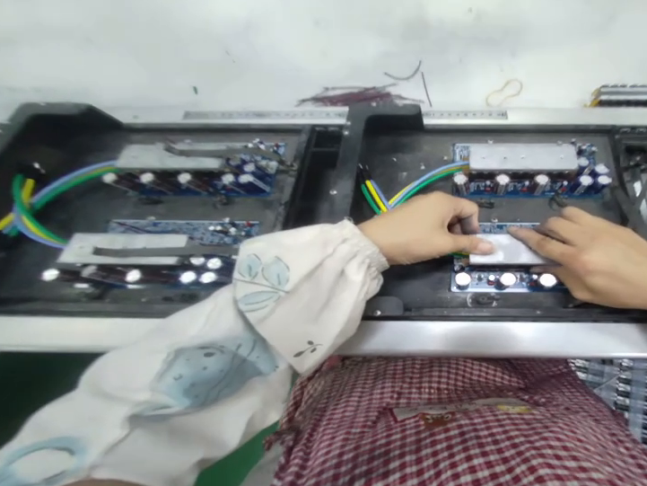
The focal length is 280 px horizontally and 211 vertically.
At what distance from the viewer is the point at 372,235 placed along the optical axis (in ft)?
0.659

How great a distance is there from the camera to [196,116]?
0.456m

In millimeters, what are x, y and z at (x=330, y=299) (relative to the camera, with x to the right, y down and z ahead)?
(5, 50, 202)

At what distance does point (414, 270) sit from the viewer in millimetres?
266

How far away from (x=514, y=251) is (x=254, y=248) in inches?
7.63

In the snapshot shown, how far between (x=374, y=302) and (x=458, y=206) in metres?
0.121

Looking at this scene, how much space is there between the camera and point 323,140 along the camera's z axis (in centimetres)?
40.6

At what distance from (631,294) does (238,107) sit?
560 mm

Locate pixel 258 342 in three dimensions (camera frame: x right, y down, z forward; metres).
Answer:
(-0.036, 0.081, 0.204)

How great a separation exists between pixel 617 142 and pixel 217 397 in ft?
1.511

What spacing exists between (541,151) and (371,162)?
0.614 feet

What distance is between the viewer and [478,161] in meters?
0.251

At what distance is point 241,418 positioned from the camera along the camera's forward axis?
224mm

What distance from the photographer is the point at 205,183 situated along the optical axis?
0.397 metres

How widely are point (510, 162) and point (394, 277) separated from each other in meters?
0.191

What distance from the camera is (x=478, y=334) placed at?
271 millimetres

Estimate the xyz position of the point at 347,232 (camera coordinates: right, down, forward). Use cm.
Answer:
(1.5, -0.9, 20.5)

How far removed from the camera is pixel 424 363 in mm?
286
